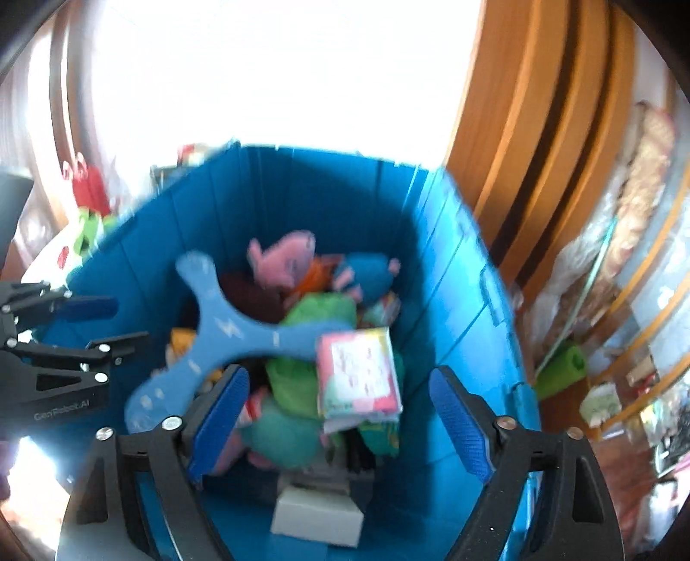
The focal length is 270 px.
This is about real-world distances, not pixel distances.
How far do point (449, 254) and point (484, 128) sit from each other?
0.448 metres

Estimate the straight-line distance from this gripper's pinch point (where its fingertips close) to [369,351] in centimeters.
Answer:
11.8

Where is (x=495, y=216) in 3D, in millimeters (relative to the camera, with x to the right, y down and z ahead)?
(420, -212, 608)

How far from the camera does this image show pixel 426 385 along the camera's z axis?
0.278 m

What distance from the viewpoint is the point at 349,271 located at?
430mm

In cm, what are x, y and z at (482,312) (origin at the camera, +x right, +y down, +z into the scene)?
(12.6, 1.5, 20.9)

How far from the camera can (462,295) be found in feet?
0.829

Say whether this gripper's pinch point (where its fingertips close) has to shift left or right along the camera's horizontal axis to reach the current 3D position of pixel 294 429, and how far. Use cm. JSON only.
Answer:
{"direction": "left", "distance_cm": 4.9}

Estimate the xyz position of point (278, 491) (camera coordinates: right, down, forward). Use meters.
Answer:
(-0.085, 0.272, 0.287)

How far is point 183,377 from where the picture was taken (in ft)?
0.690

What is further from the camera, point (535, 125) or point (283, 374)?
point (535, 125)

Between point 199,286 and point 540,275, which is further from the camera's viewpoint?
point 540,275

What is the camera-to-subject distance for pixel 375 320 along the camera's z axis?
0.433 meters

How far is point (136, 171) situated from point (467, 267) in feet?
3.947

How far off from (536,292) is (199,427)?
100.8cm

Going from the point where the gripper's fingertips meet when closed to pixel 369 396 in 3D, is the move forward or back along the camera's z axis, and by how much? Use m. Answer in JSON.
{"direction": "forward", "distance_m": 0.091}

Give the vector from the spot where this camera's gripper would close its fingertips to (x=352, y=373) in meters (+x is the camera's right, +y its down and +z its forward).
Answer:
(0.011, 0.033, 0.101)

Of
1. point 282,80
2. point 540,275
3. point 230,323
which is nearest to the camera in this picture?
point 230,323

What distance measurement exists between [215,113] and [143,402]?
833mm

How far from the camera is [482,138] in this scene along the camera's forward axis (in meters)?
0.501

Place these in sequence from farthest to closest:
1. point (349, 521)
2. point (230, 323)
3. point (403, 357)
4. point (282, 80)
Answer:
point (282, 80)
point (403, 357)
point (230, 323)
point (349, 521)

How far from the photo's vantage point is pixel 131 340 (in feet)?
0.426

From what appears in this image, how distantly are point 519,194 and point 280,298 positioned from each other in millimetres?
663

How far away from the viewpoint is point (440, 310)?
30.1 centimetres

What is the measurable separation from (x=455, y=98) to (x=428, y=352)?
66.9cm

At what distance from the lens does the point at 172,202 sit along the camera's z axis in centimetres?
28.4

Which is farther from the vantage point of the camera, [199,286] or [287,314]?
[287,314]
